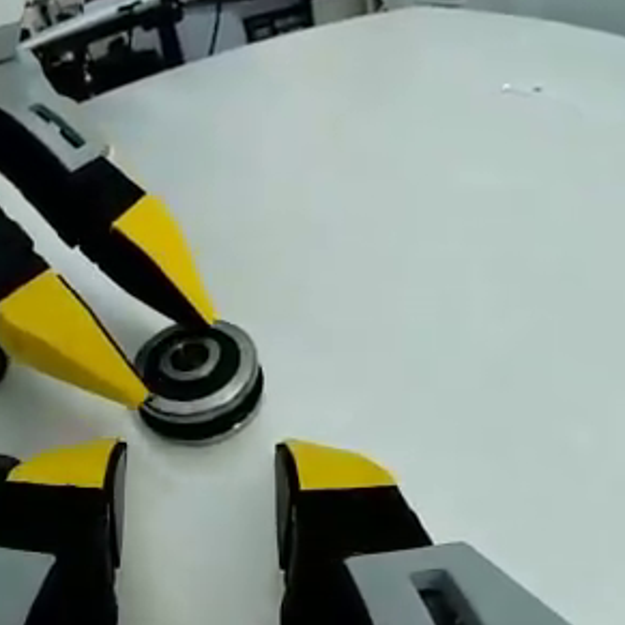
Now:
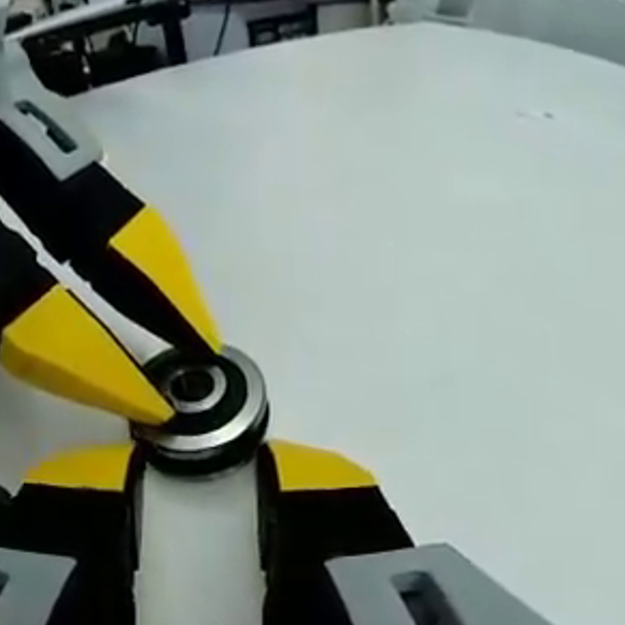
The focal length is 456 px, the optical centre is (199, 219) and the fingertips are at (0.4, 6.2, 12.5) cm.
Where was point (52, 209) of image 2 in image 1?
[62, 197]
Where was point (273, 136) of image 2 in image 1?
[269, 128]
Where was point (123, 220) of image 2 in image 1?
[126, 205]
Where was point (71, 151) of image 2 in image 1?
[80, 146]
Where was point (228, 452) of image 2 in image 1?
[223, 416]
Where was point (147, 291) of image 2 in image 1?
[148, 269]
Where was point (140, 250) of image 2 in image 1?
[142, 232]
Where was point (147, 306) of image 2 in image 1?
[148, 283]
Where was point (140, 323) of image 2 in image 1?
[143, 299]
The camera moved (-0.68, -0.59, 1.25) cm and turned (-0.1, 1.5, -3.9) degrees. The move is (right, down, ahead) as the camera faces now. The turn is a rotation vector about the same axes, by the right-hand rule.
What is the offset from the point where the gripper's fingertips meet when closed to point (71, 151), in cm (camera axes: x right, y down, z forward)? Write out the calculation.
Same point in image 1: (80, 146)
Lens distortion: too large to triangulate
Depth by eye ≈ 14.0 cm
Right of the camera ≈ -4.1 cm
Down from the camera ≈ -2.2 cm
From the fingertips = (right, down, depth) - fingertips = (-4.1, -2.2, 14.0) - (0.4, 6.2, 12.5) = (-4.5, -8.4, 1.5) cm
If I closed now, would that point be between the fingertips? no
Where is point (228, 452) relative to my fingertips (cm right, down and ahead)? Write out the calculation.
Same point in image 1: (223, 416)
Lens distortion: too large to triangulate
Depth by eye ≈ 11.4 cm
Right of the camera ≈ 0.8 cm
Down from the camera ≈ 6.4 cm
From the fingertips = (right, down, depth) - fingertips = (0.8, 6.4, 11.4) - (0.4, 6.2, 12.5) = (0.4, 0.2, -1.1) cm
If I closed now, would that point be between the fingertips? yes
